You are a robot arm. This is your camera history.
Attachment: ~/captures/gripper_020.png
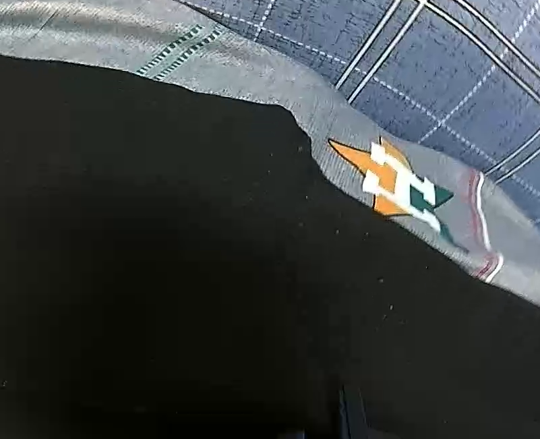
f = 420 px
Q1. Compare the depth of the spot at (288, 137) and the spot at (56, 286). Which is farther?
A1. spot at (288, 137)

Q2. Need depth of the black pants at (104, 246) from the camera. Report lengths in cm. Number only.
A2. 11.6

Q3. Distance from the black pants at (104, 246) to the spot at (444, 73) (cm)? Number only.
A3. 25.8

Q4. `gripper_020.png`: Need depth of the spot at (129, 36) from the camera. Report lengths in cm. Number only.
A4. 20.6

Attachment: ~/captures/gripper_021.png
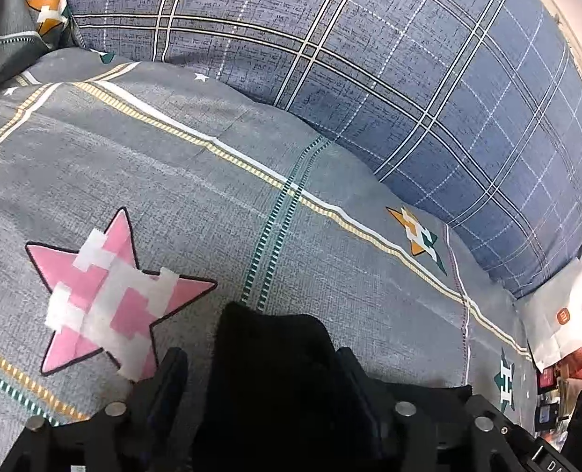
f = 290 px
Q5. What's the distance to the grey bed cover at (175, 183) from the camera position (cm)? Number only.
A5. 17.2

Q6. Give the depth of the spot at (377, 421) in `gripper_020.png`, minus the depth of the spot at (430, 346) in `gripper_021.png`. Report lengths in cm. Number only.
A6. -9.1

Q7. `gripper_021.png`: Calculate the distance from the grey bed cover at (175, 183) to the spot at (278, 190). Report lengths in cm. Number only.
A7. 7.7

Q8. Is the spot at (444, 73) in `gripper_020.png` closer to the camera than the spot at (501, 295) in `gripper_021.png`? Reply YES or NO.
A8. YES

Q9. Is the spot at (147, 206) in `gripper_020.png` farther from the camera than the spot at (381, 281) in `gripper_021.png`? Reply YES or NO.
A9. NO

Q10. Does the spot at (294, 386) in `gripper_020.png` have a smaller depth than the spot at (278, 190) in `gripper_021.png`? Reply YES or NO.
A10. YES

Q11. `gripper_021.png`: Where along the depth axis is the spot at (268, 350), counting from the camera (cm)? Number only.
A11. 12.9

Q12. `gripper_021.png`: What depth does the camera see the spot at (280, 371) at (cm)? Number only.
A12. 12.1

